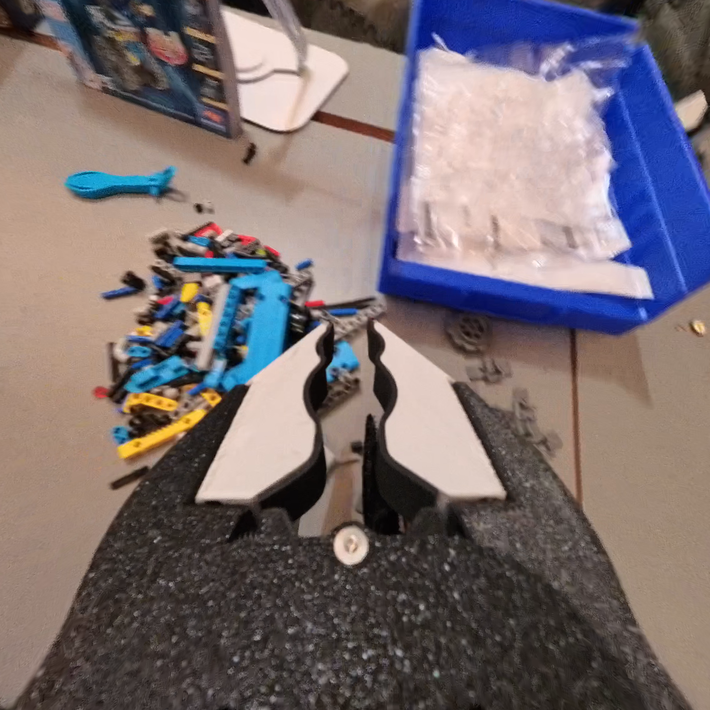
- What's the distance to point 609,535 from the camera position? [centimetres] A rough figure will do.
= 21
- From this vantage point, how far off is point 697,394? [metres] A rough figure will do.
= 0.26
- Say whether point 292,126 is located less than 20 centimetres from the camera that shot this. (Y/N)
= N
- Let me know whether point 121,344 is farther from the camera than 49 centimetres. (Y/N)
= N
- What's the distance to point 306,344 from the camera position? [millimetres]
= 114
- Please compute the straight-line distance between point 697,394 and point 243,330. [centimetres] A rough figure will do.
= 39
